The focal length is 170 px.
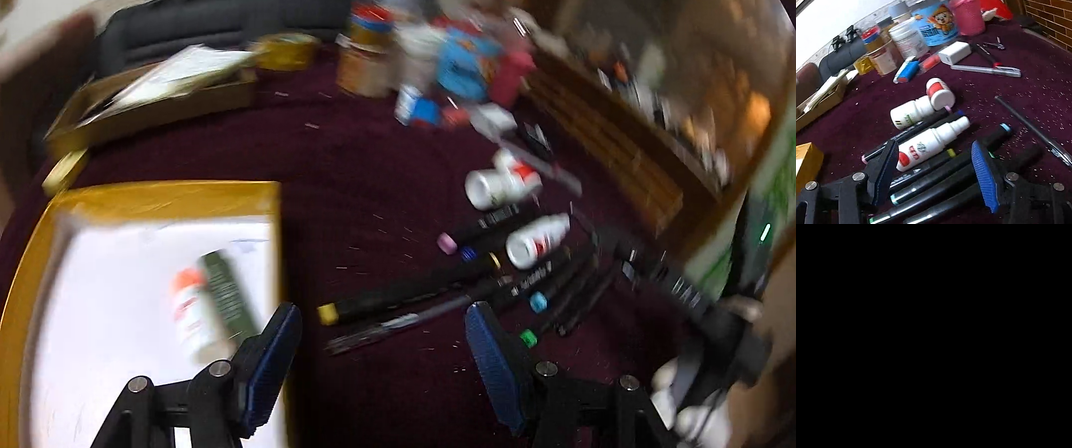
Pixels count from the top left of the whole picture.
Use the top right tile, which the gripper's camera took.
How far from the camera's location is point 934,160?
17.7 cm

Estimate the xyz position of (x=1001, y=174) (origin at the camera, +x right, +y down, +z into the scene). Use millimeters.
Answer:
(34, 32, 77)

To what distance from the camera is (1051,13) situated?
26.44 inches

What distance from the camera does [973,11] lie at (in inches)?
14.54

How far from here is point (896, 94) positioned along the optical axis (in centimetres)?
34.8

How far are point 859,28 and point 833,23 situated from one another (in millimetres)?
334

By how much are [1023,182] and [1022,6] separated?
4.614 ft

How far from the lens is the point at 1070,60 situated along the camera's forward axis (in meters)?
0.171

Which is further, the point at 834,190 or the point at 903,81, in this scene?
the point at 903,81

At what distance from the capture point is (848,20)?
139.6 cm

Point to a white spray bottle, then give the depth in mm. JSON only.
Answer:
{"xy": [932, 143], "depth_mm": 184}

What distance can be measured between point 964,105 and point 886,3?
1.615m

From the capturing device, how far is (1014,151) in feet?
0.519

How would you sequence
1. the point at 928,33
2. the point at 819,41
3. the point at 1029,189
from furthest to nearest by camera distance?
the point at 819,41 → the point at 928,33 → the point at 1029,189

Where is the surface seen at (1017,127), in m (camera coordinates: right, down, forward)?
(0.096, 0.019, 0.177)

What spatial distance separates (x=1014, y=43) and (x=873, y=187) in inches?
13.30

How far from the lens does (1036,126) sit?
0.159 meters

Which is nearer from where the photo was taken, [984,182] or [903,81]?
[984,182]

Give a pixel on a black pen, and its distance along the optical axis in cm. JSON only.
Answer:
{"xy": [1039, 132], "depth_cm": 15.2}
